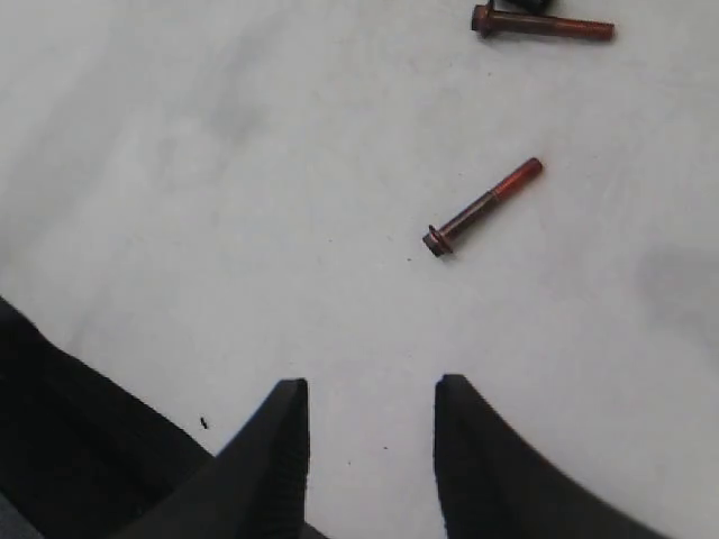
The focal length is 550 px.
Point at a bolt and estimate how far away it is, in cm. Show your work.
Pixel: (438, 240)
Edge pixels: (428, 247), (541, 171)
Size in pixels = sqrt((541 - 428)^2 + (247 - 171)^2) = 136 px
Real size ≈ 7.4 cm
Depth = focal length * real size / size in pixels = 550 * 7.4 / 136 = 29.9 cm
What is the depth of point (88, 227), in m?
0.409
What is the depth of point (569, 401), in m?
0.282
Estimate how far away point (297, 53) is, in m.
0.367
